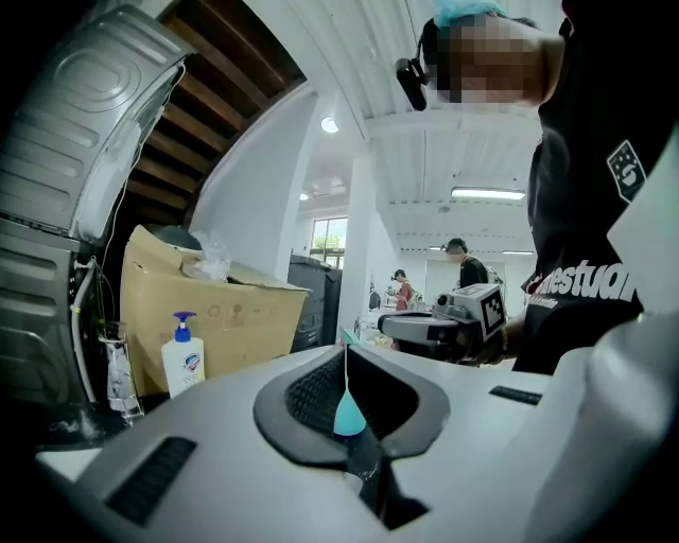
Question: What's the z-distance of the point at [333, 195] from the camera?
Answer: The camera is 9.7 feet from the point at [333, 195].

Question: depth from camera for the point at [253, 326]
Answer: Roughly 1.4 feet from the viewpoint.

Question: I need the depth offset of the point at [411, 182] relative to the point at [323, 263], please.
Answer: About 3.5 feet further away.

